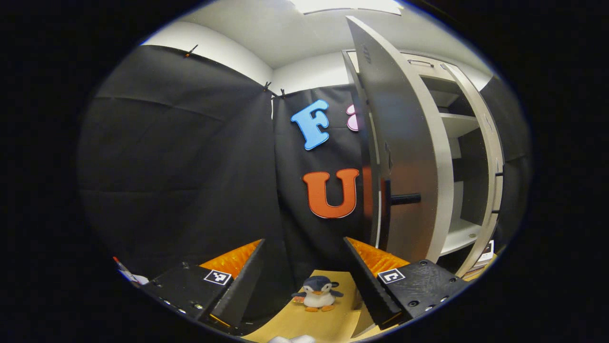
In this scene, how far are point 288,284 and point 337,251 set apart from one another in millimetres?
535

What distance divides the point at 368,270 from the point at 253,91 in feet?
3.395

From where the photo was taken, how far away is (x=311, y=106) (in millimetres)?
965

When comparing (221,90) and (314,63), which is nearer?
(221,90)

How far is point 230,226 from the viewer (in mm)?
624

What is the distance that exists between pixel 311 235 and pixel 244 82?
118.1 cm

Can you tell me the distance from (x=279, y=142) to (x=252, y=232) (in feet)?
2.209

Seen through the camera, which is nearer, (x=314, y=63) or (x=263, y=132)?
(x=263, y=132)

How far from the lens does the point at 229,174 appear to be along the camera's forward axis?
0.660m

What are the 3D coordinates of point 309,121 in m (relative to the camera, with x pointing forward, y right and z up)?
(0.977, 0.036, 0.399)

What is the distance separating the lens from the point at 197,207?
0.493 metres

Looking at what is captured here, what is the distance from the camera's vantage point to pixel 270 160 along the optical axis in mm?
949

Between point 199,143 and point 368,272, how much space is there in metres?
0.684

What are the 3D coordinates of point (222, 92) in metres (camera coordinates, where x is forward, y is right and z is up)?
(0.585, -0.409, 0.463)

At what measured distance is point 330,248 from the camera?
905 mm

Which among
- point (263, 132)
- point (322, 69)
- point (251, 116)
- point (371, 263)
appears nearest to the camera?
point (371, 263)

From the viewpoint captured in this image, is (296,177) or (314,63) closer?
(296,177)

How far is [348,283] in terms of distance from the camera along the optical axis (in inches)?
24.94

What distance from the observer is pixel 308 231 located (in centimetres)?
95.3

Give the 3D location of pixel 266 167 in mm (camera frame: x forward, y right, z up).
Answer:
(911, -233, 43)

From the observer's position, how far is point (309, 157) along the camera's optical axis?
97.8 centimetres

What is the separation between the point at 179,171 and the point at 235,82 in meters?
0.617

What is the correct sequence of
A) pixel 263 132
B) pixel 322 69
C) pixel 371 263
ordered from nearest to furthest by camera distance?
pixel 371 263
pixel 263 132
pixel 322 69
